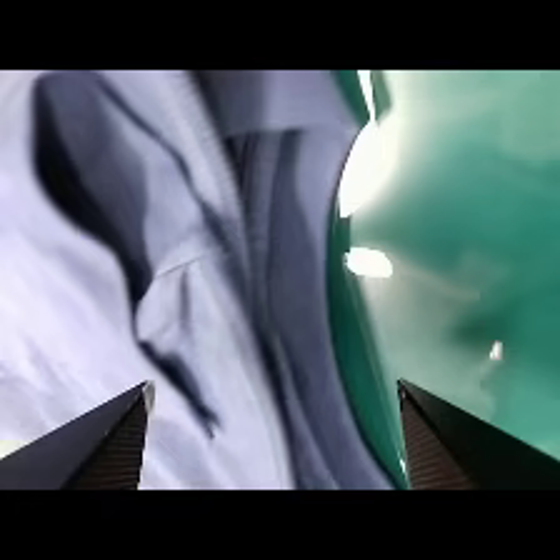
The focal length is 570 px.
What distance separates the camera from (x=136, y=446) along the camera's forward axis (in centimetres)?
15.1

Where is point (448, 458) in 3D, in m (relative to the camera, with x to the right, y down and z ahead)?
(0.049, 0.035, 0.136)

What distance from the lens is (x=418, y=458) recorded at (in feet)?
0.511

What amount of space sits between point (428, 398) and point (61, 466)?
95 mm

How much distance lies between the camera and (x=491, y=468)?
117mm

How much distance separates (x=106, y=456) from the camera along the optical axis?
131mm

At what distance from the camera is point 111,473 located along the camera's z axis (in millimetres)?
135

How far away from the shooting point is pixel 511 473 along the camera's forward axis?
11.2 centimetres

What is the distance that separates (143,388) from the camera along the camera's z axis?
158 mm

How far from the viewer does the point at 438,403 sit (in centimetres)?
15.0

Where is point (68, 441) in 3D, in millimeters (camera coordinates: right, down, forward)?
(-38, 28, 125)

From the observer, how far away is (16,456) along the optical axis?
11.4 cm

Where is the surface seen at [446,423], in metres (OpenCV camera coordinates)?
(0.049, 0.027, 0.138)
